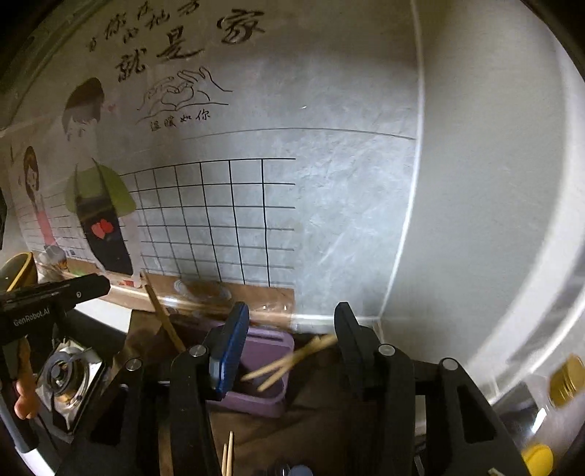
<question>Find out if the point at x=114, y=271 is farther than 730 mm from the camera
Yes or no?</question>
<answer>No</answer>
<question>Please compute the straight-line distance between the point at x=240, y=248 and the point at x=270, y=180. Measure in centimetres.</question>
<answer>Around 11.0 cm</answer>
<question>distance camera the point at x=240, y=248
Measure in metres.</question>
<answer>Around 0.316 m</answer>
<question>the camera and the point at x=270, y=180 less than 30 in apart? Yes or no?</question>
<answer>Yes</answer>
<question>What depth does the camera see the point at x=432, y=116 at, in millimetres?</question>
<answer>Around 169 mm</answer>
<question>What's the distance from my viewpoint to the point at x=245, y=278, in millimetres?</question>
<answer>Around 343 mm</answer>
